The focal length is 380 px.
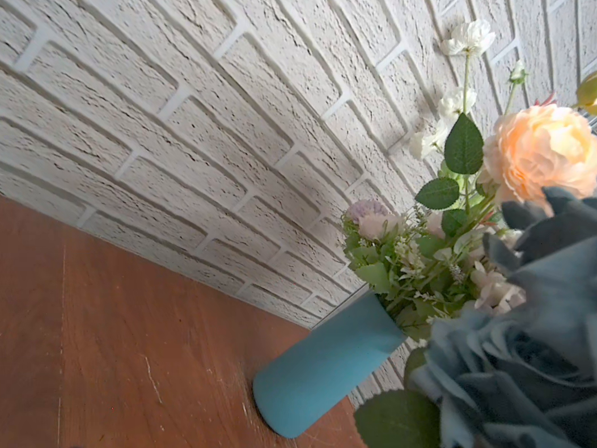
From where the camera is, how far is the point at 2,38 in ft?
1.139

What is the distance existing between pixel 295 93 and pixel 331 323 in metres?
0.287

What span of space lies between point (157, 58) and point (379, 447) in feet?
1.364

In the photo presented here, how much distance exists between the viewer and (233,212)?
594 mm

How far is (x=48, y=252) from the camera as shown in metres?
0.399

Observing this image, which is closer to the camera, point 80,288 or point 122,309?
point 80,288

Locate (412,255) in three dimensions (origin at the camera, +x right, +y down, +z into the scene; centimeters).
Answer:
(12.6, 3.5, 43.0)

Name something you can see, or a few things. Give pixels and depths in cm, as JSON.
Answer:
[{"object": "teal vase", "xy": [326, 367], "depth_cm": 48.1}]

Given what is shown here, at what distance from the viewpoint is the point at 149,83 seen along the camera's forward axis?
0.428 metres

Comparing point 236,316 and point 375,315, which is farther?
point 236,316

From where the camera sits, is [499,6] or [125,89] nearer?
[125,89]

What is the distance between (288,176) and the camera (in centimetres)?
59.4

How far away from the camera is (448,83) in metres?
0.601

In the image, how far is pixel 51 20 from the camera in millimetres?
356

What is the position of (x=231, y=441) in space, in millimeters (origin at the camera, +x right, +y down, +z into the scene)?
(-80, 240, 433)

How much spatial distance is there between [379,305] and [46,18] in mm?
449

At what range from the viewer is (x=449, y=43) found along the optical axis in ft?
1.717

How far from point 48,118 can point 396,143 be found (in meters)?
0.490
